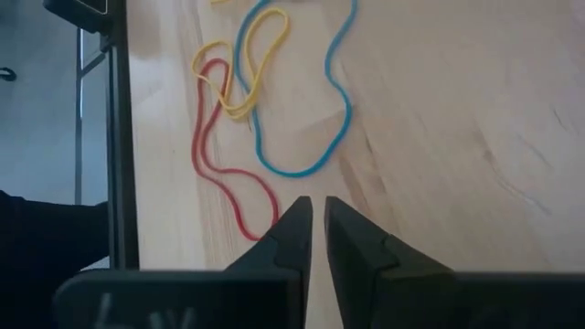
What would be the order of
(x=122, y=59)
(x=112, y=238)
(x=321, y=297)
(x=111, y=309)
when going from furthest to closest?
(x=122, y=59) → (x=112, y=238) → (x=321, y=297) → (x=111, y=309)

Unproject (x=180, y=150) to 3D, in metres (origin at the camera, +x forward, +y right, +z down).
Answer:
(0.218, -0.083, -0.010)

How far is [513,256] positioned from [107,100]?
1.076ft

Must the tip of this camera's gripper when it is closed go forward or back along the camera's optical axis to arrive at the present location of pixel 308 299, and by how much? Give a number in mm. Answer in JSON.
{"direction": "forward", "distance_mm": 40}

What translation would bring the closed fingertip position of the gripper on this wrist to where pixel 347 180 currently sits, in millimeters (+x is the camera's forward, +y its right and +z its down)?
(42, 17, -10)

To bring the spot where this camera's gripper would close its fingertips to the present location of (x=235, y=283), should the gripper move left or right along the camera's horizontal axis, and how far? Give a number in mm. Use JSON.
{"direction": "left", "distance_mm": 17}

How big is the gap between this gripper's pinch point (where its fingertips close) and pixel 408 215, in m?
0.05

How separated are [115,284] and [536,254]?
13.7 cm

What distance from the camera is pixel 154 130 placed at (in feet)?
0.78

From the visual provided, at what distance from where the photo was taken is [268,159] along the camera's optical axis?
0.18 metres

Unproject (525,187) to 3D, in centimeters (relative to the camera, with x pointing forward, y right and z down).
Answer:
(11.6, 9.2, 0.9)

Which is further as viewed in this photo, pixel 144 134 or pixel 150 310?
pixel 144 134

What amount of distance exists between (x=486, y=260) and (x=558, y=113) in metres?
0.06

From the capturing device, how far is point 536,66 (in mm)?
122

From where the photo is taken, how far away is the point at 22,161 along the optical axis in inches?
86.65

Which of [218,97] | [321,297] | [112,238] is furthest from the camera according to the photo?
[112,238]

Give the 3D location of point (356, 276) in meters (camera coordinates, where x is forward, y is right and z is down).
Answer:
(0.074, 0.016, 0.028)

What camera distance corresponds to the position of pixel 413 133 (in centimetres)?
14.0

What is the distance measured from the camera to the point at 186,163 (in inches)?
8.36

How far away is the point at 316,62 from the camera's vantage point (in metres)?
0.17

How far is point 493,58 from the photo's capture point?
5.13 inches

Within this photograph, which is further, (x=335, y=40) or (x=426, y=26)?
(x=335, y=40)

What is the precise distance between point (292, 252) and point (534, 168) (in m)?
0.11

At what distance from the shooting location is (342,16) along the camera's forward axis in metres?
0.17

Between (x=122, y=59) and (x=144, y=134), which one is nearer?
(x=144, y=134)

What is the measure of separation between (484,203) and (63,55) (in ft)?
9.63

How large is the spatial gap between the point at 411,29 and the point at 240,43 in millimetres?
115
